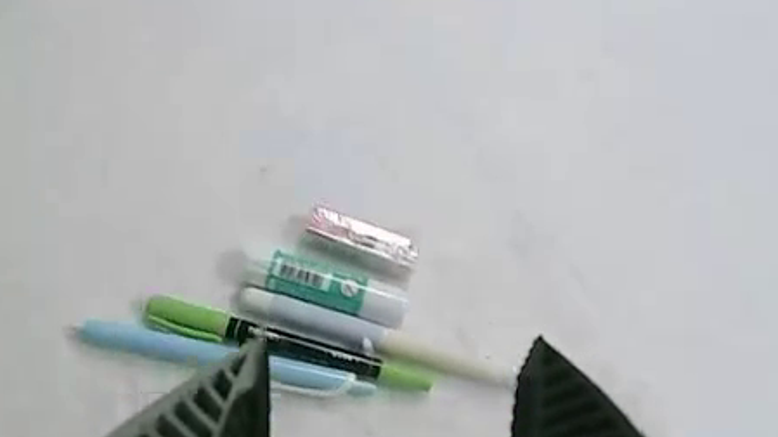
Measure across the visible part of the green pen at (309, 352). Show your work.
True size ≈ 14.4 cm
Edge pixels: (146, 307), (431, 387)
Apparent size = √((431 − 146)² + (387 − 307)²) = 296 px
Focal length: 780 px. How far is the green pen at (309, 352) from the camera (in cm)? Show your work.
Distance = focal length × true size ÷ apparent size = 780 × 14.4 ÷ 296 = 37.9 cm
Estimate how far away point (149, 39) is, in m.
0.466
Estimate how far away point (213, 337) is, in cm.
37.7
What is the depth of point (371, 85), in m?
0.468
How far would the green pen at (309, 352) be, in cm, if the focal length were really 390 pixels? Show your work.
Distance = focal length × true size ÷ apparent size = 390 × 14.4 ÷ 296 = 19.0 cm
